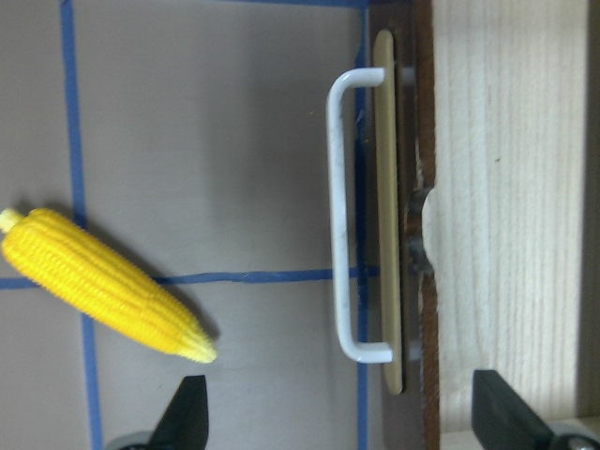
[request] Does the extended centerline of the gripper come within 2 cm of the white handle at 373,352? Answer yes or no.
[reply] No.
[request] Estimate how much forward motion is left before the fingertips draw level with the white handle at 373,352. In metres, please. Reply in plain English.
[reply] The gripper's remaining advance to be level with the white handle at 373,352 is 0.09 m.
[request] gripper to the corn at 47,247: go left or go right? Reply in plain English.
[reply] The corn at 47,247 is positioned to the gripper's left.
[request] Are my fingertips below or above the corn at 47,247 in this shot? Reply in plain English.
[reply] The fingertips appear below the corn at 47,247 in the shot.
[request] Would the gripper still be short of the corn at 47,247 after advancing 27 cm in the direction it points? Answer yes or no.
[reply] No.
